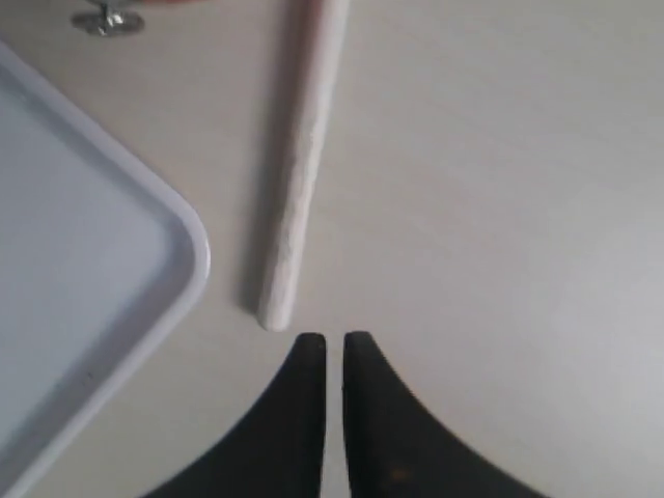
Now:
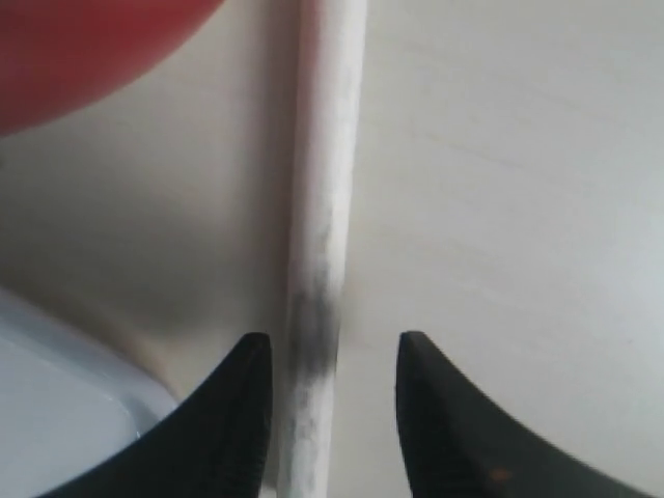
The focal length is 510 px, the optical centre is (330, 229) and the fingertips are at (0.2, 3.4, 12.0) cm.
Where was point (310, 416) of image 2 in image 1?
[289, 245]
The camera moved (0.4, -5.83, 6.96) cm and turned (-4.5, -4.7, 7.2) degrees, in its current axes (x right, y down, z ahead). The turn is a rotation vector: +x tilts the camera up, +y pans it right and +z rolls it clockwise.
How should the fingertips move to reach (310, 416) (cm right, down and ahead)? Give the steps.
Same point in image 1: (289, 245)
Lens distortion: small
Without the rotation = (289, 245) rotated by (4.5, 4.7, -7.2) degrees = (331, 207)
Parallax in y = 207 - 416 = -209 px
Pixels from centre = 207 - 229 = -22 px
Depth = (focal length · move down - pixels from centre · move ahead) / parallax = (510 · (-5.83) - (-22) · 6.96) / (-209) = (-2973.3 - (-153.12)) / (-209) = -2820.18 / (-209) = 13.5 cm
Right of the camera = (x - centre x) · depth / focal length = (310 - 330) · 13.5 / 510 = -0.5 cm
Down from the camera = (y - centre y) · depth / focal length = (416 - 229) · 13.5 / 510 = 5.0 cm
From the fingertips = (right, down, depth) - fingertips = (-0.5, 5.0, 13.5) - (0.2, 3.4, 12.0) = (-0.7, 1.6, 1.5) cm
Would closing now pinch that exact spot? no
